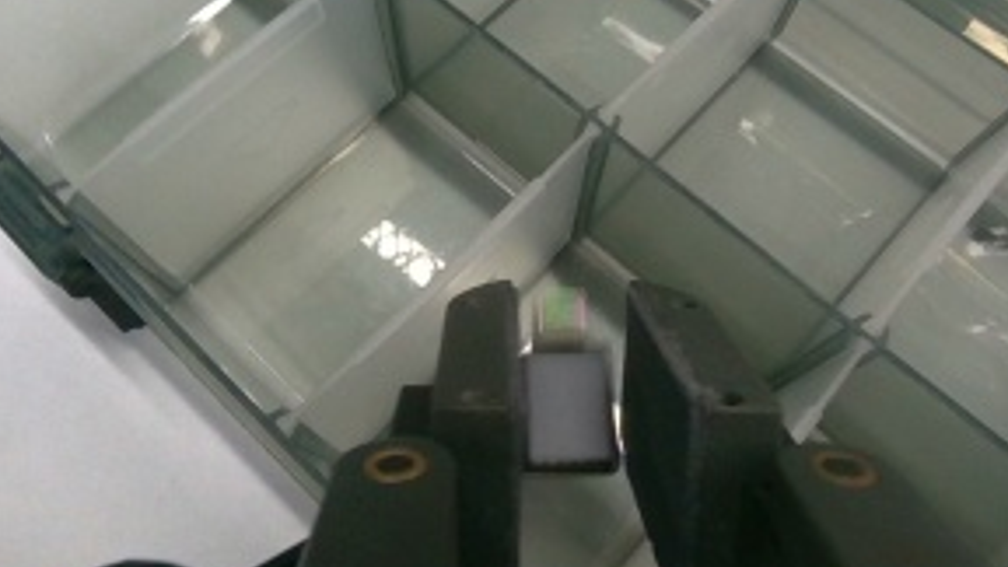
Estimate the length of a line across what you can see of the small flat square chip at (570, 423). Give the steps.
Physical size ≈ 1.5 cm
Edges: (570, 351), (570, 470)
Apparent size = 470 - 351 = 119 px
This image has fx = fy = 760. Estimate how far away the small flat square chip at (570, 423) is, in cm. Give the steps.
Distance from the camera = focal length * physical size / apparent size = 760 * 1.5 / 119 = 9.6 cm
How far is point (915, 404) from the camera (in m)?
0.106
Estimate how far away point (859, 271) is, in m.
0.150
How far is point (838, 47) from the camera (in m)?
0.163
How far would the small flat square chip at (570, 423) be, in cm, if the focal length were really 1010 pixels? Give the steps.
Distance from the camera = focal length * physical size / apparent size = 1010 * 1.5 / 119 = 12.7 cm
